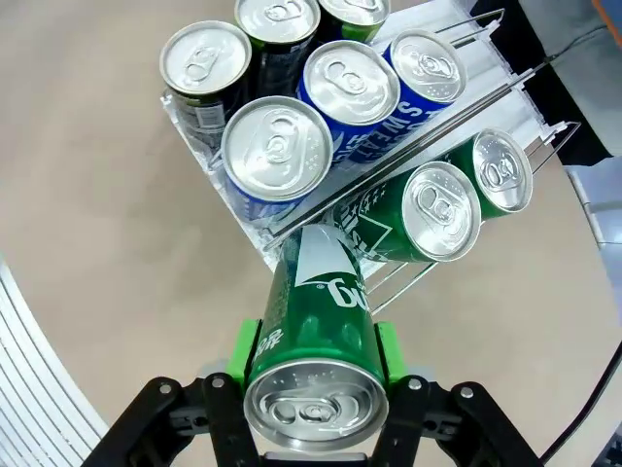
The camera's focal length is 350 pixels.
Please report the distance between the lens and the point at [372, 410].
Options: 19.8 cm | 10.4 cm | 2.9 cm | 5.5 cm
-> 10.4 cm
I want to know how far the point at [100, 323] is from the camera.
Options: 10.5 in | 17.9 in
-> 10.5 in
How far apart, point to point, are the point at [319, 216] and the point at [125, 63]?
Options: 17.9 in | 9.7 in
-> 9.7 in
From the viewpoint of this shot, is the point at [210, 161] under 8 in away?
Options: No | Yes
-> No
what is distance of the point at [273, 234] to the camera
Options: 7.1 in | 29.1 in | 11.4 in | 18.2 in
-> 11.4 in
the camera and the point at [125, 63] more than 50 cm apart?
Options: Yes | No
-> No
